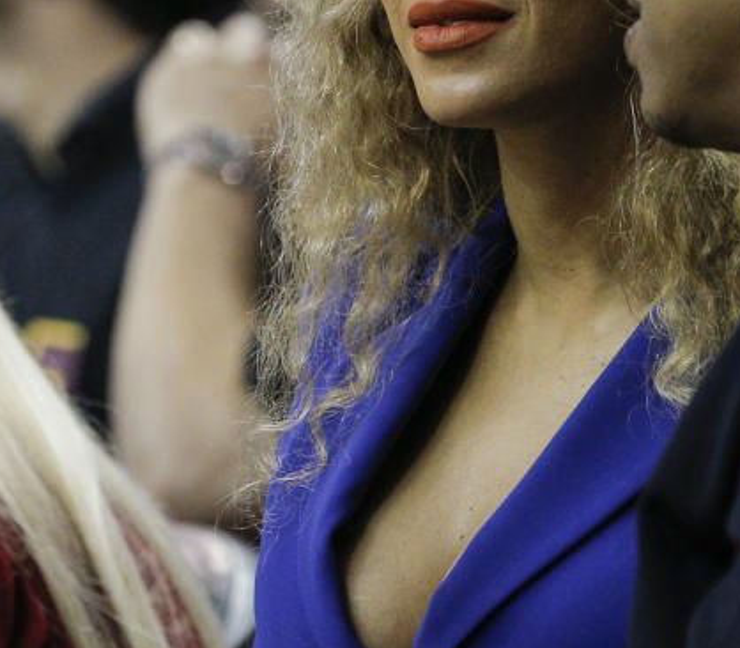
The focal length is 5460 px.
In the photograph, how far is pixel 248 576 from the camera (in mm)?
7120

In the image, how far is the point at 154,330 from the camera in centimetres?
911

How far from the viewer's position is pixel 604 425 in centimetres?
507

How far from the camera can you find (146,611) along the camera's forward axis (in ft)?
20.6

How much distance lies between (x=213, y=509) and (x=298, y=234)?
2.88m

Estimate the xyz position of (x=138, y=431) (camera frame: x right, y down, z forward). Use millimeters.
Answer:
(-380, 176, 8996)

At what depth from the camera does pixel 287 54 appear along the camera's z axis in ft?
19.8

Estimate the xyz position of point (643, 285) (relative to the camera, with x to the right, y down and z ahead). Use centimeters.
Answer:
(27, -4, 532)

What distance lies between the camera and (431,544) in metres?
5.26

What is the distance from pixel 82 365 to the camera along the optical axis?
375 inches

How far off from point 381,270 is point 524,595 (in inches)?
34.6

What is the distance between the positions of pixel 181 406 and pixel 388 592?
3721 mm

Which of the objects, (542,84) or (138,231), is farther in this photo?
(138,231)

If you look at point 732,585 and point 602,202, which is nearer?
point 732,585

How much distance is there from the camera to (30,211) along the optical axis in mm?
10082

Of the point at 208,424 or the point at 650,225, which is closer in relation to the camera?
the point at 650,225

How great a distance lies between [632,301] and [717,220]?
128 mm

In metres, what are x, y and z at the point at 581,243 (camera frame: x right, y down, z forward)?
(0.21, -0.08, 5.42)

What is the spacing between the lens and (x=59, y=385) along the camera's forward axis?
6786 millimetres

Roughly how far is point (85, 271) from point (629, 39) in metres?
5.35

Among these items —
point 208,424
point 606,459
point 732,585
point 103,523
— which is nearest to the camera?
point 732,585

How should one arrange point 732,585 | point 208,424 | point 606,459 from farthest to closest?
point 208,424, point 606,459, point 732,585

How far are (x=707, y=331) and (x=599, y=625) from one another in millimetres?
403
